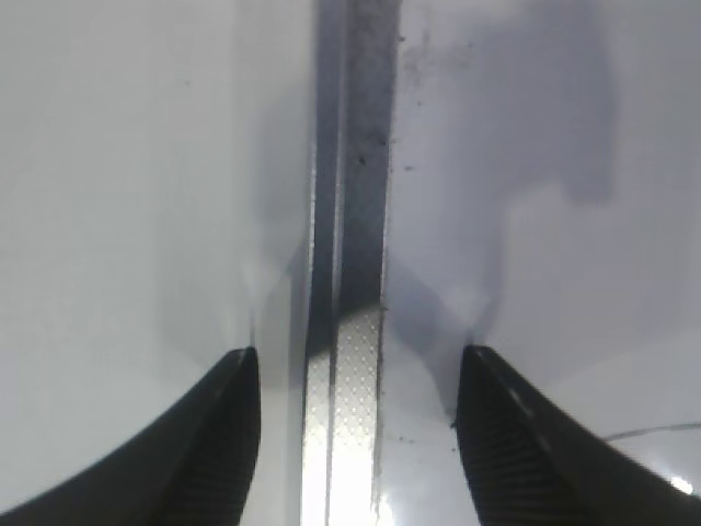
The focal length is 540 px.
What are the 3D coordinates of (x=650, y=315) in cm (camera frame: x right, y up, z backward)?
(7.2, -1.7, -13.1)

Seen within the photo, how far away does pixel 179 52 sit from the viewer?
0.371 feet

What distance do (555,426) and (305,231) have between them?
65 millimetres

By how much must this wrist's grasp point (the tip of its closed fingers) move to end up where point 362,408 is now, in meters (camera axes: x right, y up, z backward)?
(0.000, -0.008, -0.011)

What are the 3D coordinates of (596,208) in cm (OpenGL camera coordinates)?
(5.7, 0.8, -12.5)

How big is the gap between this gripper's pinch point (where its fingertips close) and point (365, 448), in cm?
2.2

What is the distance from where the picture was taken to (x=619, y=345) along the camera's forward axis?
132mm

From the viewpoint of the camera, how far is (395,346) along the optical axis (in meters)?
0.129

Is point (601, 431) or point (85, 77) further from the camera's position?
point (601, 431)

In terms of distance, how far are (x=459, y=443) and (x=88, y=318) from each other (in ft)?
0.288

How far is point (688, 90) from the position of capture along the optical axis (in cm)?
12.1

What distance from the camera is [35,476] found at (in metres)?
0.130

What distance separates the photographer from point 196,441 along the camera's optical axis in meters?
0.080

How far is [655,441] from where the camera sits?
0.139m

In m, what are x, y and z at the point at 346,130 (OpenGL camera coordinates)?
(-0.001, 0.025, -0.118)

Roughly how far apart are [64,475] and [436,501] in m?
0.091

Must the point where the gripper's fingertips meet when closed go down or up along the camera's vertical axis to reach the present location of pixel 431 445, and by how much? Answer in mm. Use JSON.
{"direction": "down", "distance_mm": 18}

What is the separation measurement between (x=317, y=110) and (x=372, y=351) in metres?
0.057

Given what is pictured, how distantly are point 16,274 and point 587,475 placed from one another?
11.8cm

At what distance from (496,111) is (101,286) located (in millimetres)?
96

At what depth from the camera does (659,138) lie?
12.3 cm

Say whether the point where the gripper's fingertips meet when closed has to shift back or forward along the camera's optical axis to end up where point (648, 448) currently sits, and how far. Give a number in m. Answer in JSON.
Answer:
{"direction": "forward", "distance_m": 0.019}

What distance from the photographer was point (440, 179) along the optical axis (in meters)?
0.121

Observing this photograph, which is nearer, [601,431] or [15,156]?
[15,156]
